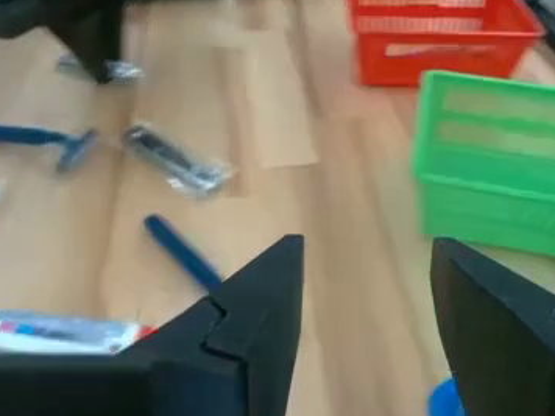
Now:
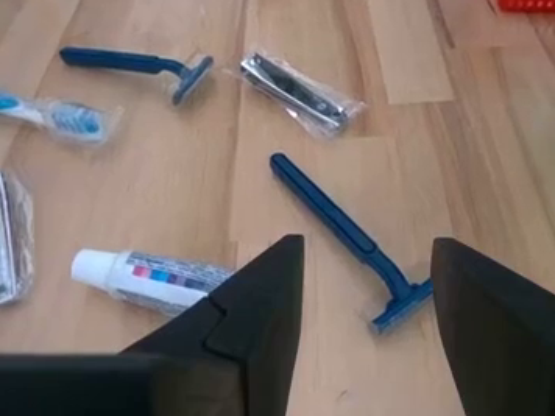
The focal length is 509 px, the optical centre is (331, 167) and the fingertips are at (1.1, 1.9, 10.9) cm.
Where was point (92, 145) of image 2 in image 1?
out of view
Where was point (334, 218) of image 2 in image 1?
[198, 269]
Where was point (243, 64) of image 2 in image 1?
[129, 135]
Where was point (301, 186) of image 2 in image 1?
[171, 242]
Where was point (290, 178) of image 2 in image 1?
[162, 236]
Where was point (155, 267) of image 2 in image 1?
[21, 322]
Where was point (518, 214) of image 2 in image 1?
[364, 261]
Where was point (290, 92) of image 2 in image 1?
[170, 160]
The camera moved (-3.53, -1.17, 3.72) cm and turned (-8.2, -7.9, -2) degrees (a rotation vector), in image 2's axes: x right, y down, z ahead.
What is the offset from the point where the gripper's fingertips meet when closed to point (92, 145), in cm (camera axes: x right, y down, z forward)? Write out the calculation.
Same point in image 1: out of view, so can't triangulate
Depth by eye ≈ 29.8 cm
Right of the camera = (x - centre x) × depth / focal length = (92 - 331) × 29.8 / 509 = -14.0 cm
Down from the camera = (y - centre y) × depth / focal length = (145 - 167) × 29.8 / 509 = -1.3 cm
Offset = (right, down, depth) - fingertips = (-14.0, -1.3, 29.8) - (1.1, 1.9, 10.9) = (-15.1, -3.2, 18.9) cm
Between the fingers? no
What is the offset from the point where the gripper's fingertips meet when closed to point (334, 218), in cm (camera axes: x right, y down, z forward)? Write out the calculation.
Same point in image 1: (198, 269)
Lens distortion: small
With the camera's turn undone = (198, 269) rotated by (8.2, 7.9, 2) degrees = (270, 190)
Disparity in x = 270 - 334 = -64 px
Pixels from centre = 270 - 331 = -61 px
Depth = (focal length × move right - pixels from centre × move ahead) / disparity = (509 × (-3.53) - (-61) × 3.72) / (-64) = (-1796.77 - (-226.92)) / (-64) = -1569.85 / (-64) = 24.5 cm
Right of the camera = (x - centre x) × depth / focal length = (334 - 331) × 24.5 / 509 = 0.1 cm
Down from the camera = (y - centre y) × depth / focal length = (218 - 167) × 24.5 / 509 = 2.5 cm
Offset = (right, down, depth) - fingertips = (0.1, 2.5, 24.5) - (1.1, 1.9, 10.9) = (-1.0, 0.6, 13.6) cm
Between the fingers? no
